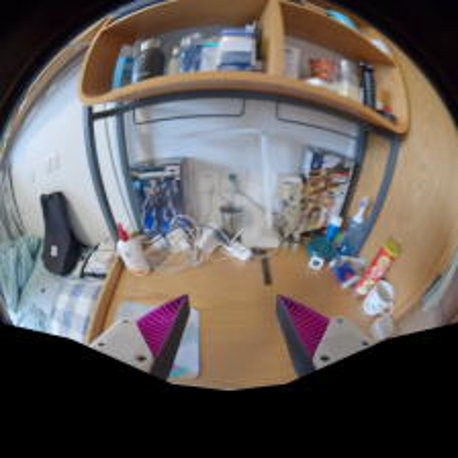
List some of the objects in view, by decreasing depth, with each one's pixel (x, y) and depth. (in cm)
white power strip: [236, 250]; 59.5 cm
clear plastic bottle: [352, 234]; 56.5 cm
robot model kit box: [162, 193]; 56.4 cm
robot model kit box: [326, 172]; 52.9 cm
white bottle: [131, 252]; 47.2 cm
light blue mouse pad: [187, 360]; 33.6 cm

